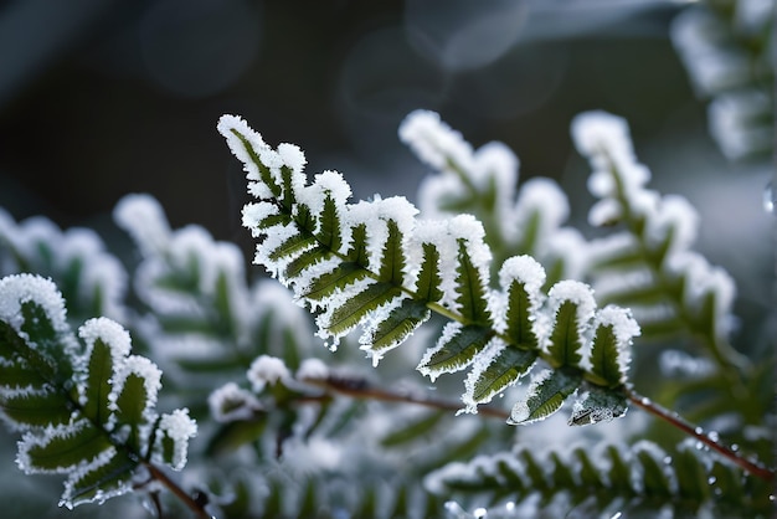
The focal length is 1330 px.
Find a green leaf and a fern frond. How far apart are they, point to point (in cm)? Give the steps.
Green leaf: at (62, 447), depth ≈ 26.8 cm
Fern frond: at (423, 283), depth ≈ 26.4 cm
Gap across the image ≈ 8.0 cm
Depth gap = 26.8 - 26.4 = 0.4 cm
Distance = sqrt(gap across the image^2 + depth gap^2) = sqrt(8.0^2 + 0.4^2) = 8.0 cm
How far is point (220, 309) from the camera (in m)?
0.384
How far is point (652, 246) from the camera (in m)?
0.389
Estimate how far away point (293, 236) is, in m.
0.255
